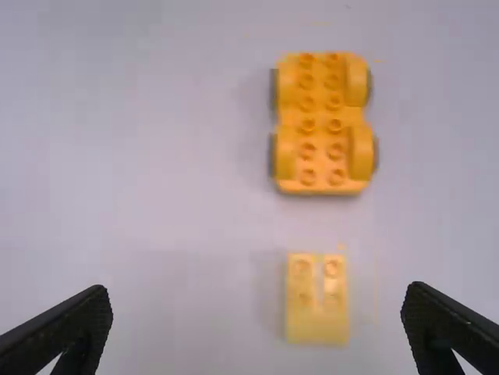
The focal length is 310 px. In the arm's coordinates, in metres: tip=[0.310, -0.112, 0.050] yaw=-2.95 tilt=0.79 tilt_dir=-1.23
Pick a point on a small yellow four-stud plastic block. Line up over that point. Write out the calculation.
Small yellow four-stud plastic block: at (316, 283)
Where the gripper would land: (280, 296)
Offset right in the image: about 0.020 m
Offset up in the image: about 0.007 m
Image right, in the arm's axes = (cos(yaw), sin(yaw)) = (cos(-2.95), sin(-2.95)) = (-0.982, -0.190)
Image up, in the arm's axes = (-sin(yaw), cos(yaw)) = (0.190, -0.982)
Move = offset right * image right + offset up * image up = 0.020 * (-0.982, -0.190) + 0.007 * (0.190, -0.982) = (-0.018, -0.011) m
New position = tip + move = (0.310, -0.112) + (-0.018, -0.011) = (0.292, -0.123) m
Length of the move = sqrt((-0.018)^2 + (-0.011)^2) = 0.021 m
Lined up to begin with (within 0.02 m)? 0.021 >= 0.02, so no
